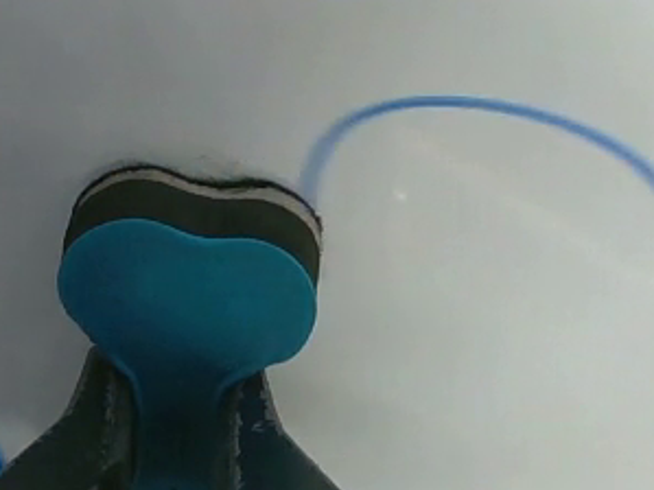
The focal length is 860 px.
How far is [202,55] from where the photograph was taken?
132 mm

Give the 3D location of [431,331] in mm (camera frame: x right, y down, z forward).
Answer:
(18, 16, 156)

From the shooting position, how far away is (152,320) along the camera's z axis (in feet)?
0.388

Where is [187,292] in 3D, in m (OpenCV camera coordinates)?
(-0.019, 0.007, 0.117)

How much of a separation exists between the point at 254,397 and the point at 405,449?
5.8cm

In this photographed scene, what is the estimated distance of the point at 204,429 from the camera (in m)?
0.126

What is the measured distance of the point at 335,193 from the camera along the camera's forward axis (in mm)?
140

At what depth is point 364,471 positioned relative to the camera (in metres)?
0.171

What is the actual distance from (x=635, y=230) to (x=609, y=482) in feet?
0.177

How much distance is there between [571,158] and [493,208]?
0.015 meters

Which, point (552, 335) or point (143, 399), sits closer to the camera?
point (143, 399)

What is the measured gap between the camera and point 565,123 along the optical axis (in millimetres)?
141

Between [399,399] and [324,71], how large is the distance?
0.213 ft

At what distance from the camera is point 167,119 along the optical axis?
136 millimetres

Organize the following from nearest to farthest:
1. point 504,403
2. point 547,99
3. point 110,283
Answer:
point 110,283, point 547,99, point 504,403

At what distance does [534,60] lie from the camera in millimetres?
136

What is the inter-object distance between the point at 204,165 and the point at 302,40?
0.99 inches

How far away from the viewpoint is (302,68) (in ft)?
0.428

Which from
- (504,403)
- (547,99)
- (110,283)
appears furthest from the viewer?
(504,403)

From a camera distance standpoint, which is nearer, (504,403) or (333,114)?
(333,114)

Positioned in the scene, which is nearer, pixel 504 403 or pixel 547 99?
pixel 547 99

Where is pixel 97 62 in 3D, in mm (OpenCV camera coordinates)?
(-36, -29, 133)

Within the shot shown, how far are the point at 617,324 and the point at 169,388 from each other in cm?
8.2
